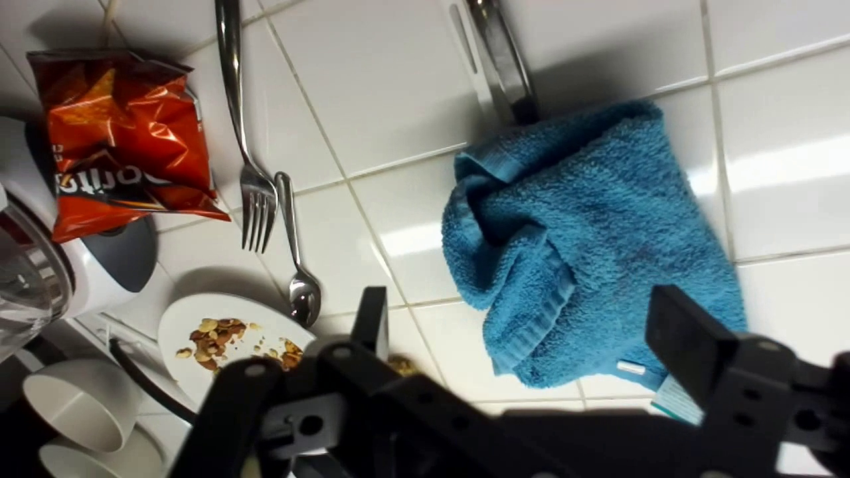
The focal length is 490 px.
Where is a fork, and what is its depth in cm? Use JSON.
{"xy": [255, 181], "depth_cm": 35.6}
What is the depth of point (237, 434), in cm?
8.8
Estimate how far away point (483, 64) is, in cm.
27.1
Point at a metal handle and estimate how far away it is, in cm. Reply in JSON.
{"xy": [281, 178], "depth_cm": 34.9}
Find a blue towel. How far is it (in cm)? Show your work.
Position in the image: (576, 228)
Edges: (475, 307), (697, 208)
Size in the image = sqrt((697 - 475)^2 + (307 - 208)^2) = 243 px
True size: about 13.1 cm
Depth = focal length * true size / size in the image = 490 * 13.1 / 243 = 26.4 cm
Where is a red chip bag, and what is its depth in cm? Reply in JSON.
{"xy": [125, 131], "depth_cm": 32.6}
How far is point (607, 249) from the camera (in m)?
0.268
